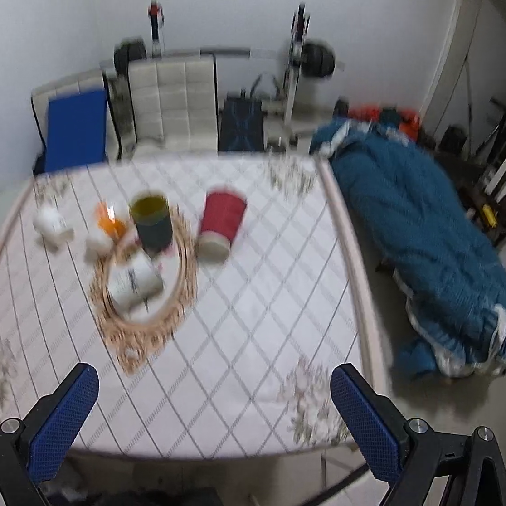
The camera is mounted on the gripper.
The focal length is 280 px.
max dimension of the red cup at <225, 207>: 140 mm
the white cup at <137, 281> depth from viewpoint: 463 mm
the red cup at <225, 207> physical width: 73 mm
line length the red cup at <225, 207> to the white cup at <137, 281>: 215 mm
